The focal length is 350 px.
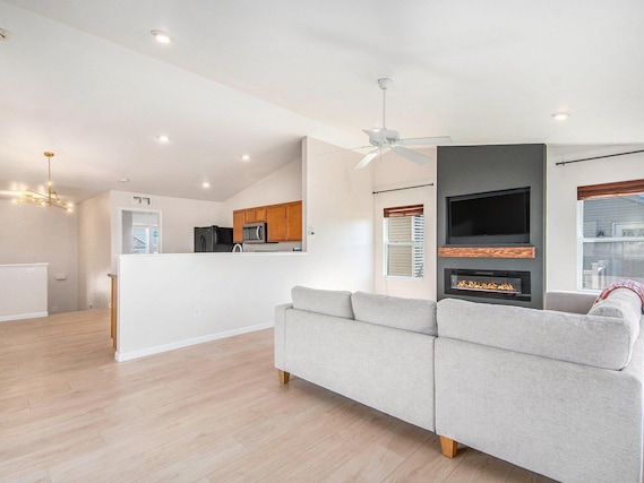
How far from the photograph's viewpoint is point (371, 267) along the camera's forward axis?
22.2ft

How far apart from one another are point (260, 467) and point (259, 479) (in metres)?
0.09

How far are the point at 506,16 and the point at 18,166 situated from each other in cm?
613

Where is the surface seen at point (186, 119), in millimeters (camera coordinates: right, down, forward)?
(-1717, -1541, 4276)

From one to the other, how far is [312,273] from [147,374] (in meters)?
2.89

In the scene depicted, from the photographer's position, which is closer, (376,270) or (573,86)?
(573,86)

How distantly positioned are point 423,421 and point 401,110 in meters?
3.19

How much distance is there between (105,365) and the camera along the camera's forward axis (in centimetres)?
328

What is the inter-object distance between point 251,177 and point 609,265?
18.6 ft

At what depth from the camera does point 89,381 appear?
2.90m

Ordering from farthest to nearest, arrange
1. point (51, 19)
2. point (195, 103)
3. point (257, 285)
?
point (257, 285) > point (195, 103) > point (51, 19)

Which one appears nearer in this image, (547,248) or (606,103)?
(606,103)

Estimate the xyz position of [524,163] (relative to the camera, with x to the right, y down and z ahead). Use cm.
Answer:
(291, -113, 514)

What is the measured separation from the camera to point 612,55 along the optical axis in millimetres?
2500

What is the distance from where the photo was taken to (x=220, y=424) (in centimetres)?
225

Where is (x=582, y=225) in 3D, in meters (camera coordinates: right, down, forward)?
(3.55, -0.22, 4.91)

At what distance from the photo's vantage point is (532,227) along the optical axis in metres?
5.05

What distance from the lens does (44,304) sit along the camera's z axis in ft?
17.8

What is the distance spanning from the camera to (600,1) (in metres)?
2.01

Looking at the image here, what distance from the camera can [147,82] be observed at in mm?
3489

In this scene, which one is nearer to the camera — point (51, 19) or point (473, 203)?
point (51, 19)

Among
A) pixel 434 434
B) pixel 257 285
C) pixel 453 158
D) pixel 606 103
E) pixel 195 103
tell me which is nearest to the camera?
pixel 434 434

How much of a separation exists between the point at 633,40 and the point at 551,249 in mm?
3284
